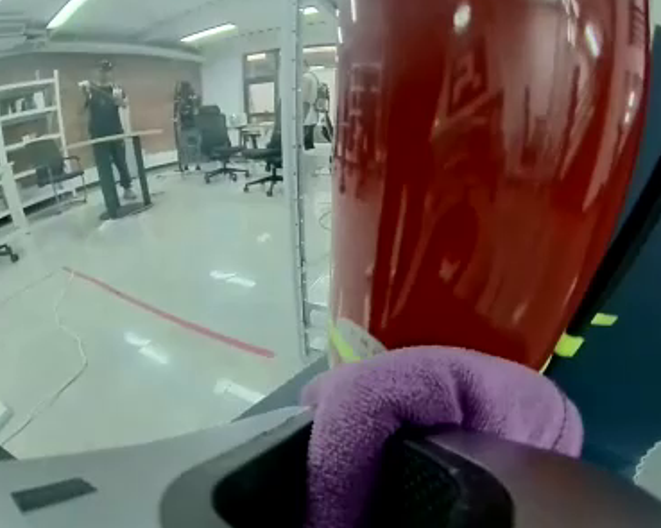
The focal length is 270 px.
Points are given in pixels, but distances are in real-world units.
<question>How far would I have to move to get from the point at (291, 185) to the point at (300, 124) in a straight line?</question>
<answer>13.7 centimeters</answer>
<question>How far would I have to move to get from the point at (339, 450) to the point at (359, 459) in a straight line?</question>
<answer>0.8 centimeters</answer>
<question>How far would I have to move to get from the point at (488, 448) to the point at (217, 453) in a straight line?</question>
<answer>7.8 centimeters</answer>
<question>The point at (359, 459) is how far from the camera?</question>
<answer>7.8 centimeters</answer>
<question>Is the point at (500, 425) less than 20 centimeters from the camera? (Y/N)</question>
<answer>Y</answer>
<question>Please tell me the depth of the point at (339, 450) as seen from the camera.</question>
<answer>7.9 centimeters</answer>
